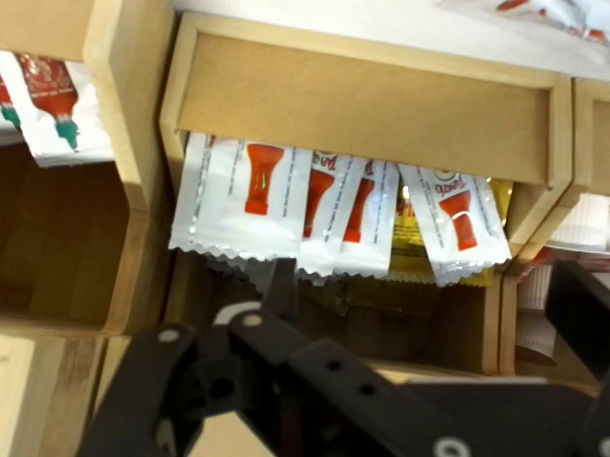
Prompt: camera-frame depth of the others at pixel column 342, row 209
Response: 0.193 m

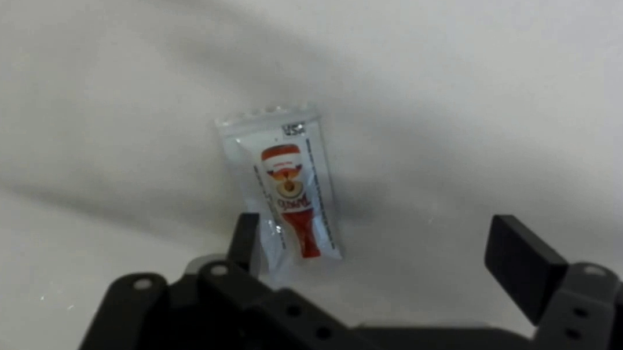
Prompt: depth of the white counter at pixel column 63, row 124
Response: 0.159 m

